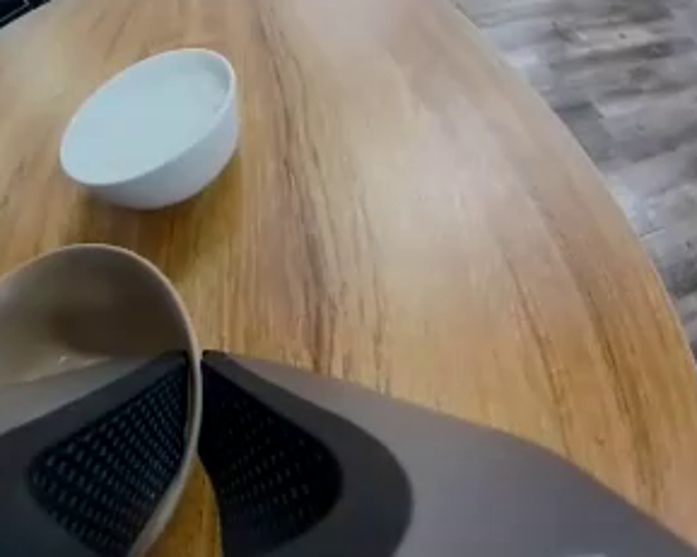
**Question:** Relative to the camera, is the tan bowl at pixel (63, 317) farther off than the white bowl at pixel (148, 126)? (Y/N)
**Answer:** N

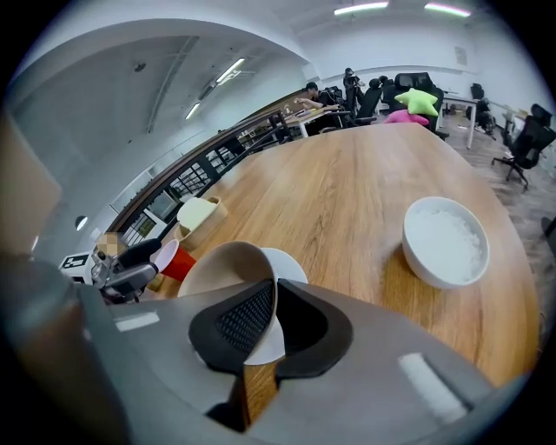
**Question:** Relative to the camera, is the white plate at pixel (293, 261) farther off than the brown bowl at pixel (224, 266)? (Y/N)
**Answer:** Y

